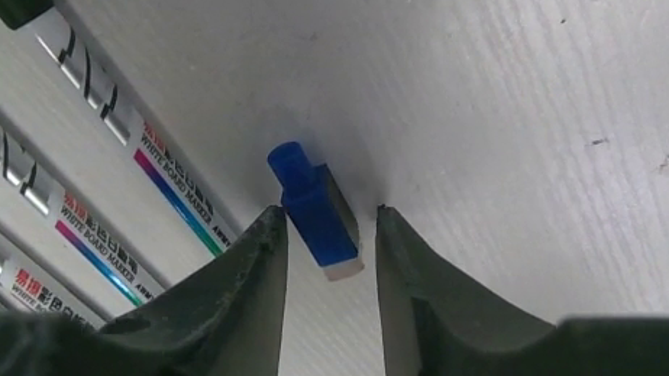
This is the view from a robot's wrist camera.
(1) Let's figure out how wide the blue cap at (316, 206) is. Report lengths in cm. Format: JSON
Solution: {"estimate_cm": 1.4}
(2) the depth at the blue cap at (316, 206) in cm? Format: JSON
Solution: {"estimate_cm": 13.9}
